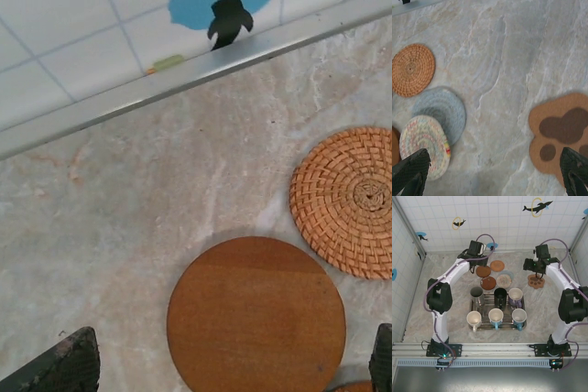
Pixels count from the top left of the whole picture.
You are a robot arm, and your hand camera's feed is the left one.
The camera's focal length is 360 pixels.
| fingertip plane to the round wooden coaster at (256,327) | 4 inches |
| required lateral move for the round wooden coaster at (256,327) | Right |
